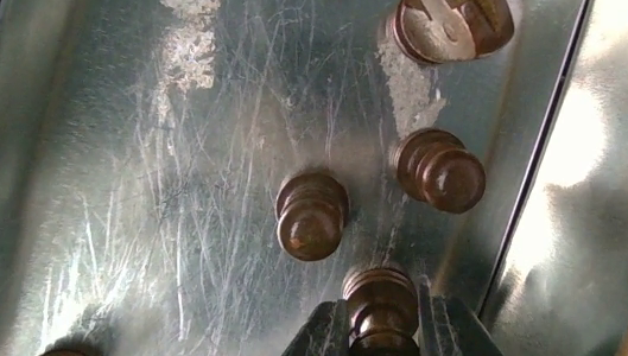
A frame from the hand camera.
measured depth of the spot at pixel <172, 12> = 4 in
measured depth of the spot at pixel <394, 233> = 5 in
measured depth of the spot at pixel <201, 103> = 4 in
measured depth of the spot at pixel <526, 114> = 4 in
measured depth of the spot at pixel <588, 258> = 3 in
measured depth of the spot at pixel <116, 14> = 4 in
